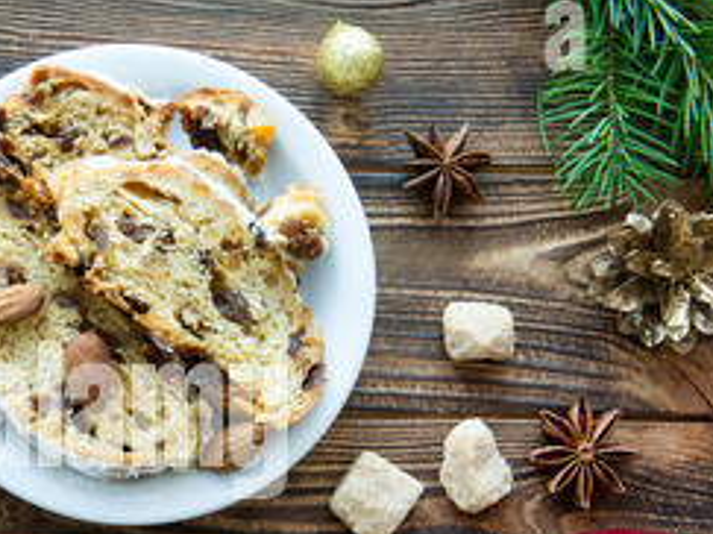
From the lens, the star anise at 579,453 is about 498 mm away.
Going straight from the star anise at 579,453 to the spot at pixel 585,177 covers 81 mm.
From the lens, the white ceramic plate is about 481 mm away.
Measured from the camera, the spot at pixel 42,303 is 471 mm away.
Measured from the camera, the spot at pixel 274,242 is 471 mm away.
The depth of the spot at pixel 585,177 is 511 mm.
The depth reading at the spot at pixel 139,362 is 471 mm.
